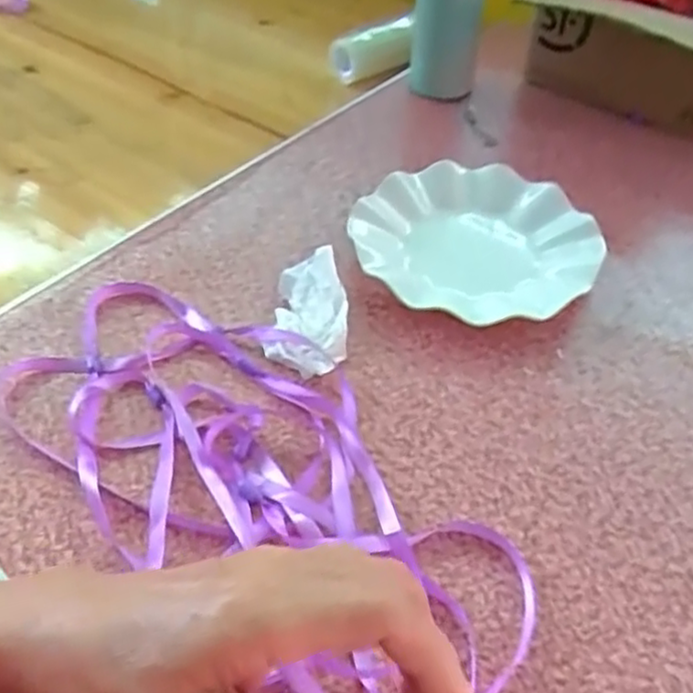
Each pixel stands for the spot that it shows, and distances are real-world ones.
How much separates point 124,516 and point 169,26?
692mm

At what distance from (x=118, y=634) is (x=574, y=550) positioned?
0.827 feet

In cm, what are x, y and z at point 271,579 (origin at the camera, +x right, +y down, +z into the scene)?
(-2.4, 7.4, 22.2)

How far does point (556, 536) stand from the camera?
1.264ft

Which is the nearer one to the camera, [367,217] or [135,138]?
[367,217]

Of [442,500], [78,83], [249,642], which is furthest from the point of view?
[78,83]

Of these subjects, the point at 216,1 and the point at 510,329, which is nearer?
the point at 510,329

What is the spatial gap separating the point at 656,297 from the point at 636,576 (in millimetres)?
226

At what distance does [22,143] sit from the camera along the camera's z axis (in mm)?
678

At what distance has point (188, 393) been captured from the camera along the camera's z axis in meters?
0.441

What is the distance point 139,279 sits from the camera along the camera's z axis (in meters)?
0.519

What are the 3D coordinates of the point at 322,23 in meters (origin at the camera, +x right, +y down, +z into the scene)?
(-0.029, -0.384, 0.825)

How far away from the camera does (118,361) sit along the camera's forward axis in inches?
18.10

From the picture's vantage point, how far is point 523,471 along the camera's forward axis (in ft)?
1.353

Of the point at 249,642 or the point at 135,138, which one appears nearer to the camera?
the point at 249,642

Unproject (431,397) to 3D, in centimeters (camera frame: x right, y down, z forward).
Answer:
(5.5, 3.3, 44.9)

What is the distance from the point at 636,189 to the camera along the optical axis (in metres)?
0.601

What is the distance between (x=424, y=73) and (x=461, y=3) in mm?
71

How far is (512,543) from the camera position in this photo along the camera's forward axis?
0.382 metres

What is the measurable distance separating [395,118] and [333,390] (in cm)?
34.2

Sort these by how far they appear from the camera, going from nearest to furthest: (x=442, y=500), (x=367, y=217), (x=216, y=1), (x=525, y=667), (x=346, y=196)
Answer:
(x=525, y=667)
(x=442, y=500)
(x=367, y=217)
(x=346, y=196)
(x=216, y=1)

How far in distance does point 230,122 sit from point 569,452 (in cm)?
49.8

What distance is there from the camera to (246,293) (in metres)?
0.513
